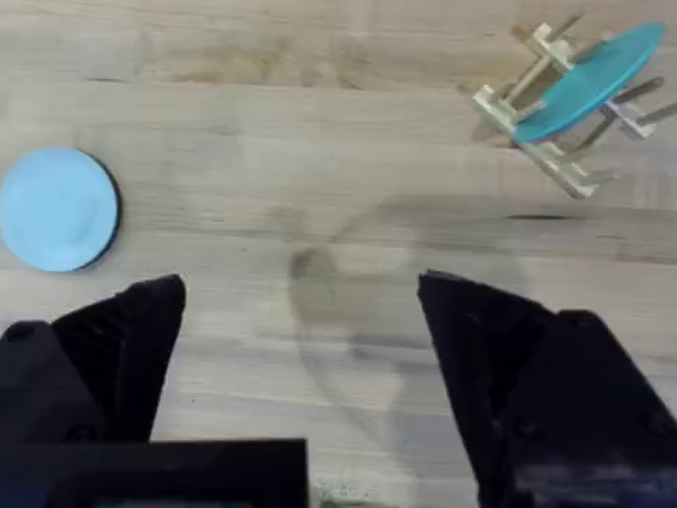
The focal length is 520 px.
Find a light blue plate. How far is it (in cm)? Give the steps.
Position in the image: (57, 206)
Edges: (58, 147), (58, 271)
Size in the image = 271 - 147 = 124 px
Physical size ≈ 11.4 cm
Distance = focal length * physical size / size in the image = 520 * 11.4 / 124 = 47.8 cm
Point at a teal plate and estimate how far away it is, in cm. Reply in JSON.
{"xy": [588, 82], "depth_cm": 36.5}
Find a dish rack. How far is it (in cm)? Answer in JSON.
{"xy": [569, 172], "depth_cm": 42.9}
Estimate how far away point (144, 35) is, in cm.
47.0
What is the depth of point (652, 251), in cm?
43.5
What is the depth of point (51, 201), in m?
0.475
